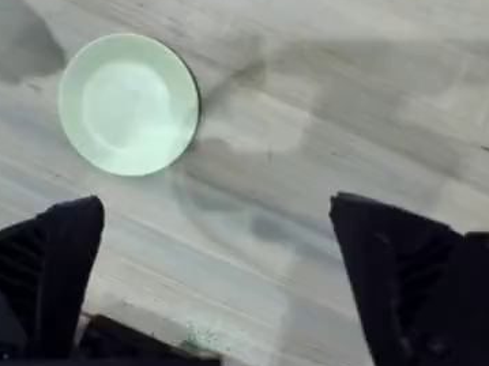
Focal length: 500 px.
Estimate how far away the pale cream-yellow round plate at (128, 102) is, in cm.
40.4
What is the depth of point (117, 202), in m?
0.430
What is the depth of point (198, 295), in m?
0.443
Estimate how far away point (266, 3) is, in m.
0.383
